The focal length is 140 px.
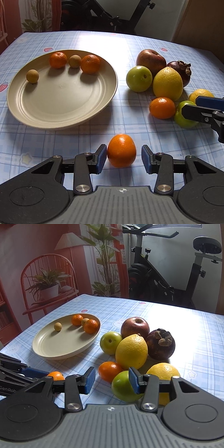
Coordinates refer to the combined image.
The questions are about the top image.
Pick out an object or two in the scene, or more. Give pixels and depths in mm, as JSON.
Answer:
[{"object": "blue checked cloth", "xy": [143, 44], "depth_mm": 395}, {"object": "red apple", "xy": [151, 58], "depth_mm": 238}, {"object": "cream plate", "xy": [33, 117], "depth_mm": 183}, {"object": "loose mandarin", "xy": [121, 150], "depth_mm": 137}]

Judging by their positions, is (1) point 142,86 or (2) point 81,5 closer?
(1) point 142,86

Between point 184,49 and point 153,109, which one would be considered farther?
point 184,49

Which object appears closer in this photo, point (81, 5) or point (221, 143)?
point (221, 143)

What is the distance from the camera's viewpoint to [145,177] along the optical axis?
16.0 centimetres

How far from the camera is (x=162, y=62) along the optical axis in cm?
24.1

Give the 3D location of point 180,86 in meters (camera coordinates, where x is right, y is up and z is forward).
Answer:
(0.116, 0.045, 0.214)

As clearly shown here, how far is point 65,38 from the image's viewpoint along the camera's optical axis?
36.6 cm

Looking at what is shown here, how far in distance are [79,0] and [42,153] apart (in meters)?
1.133

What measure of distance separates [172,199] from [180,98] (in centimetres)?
24.9

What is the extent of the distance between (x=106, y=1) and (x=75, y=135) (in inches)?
52.33

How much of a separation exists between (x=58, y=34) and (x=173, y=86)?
1.306 feet

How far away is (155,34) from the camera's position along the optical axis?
112.8 cm

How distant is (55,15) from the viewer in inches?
31.51

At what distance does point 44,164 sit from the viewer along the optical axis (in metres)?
0.083

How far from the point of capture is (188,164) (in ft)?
0.251

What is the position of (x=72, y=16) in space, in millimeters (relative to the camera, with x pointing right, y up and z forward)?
(-346, 789, 919)

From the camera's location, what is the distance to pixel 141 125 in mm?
208
